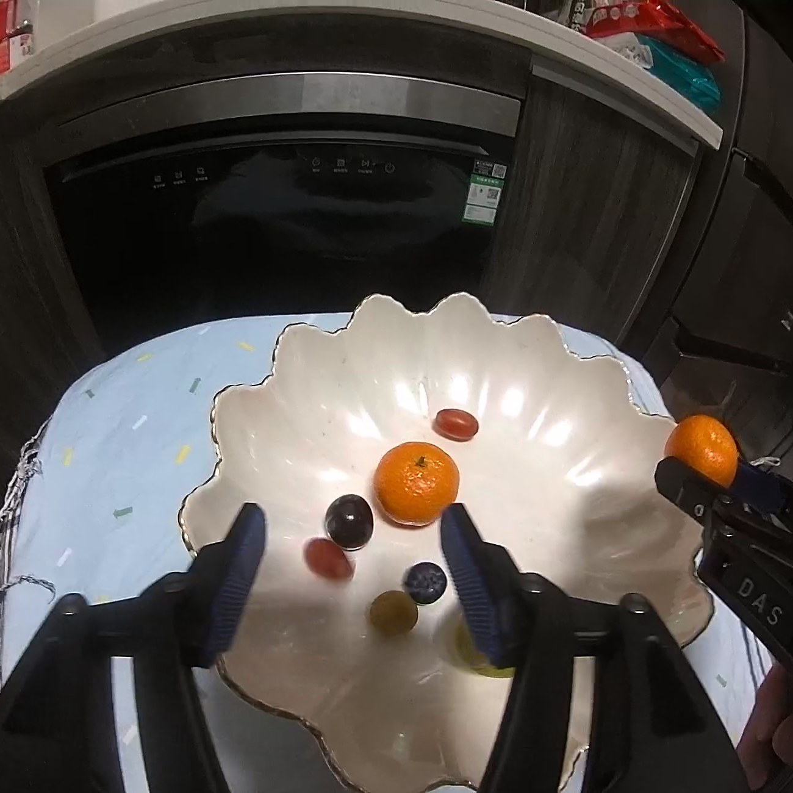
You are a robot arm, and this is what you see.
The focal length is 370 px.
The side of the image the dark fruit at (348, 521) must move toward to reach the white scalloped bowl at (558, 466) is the right.
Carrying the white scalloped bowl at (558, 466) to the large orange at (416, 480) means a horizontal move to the left in the frame.
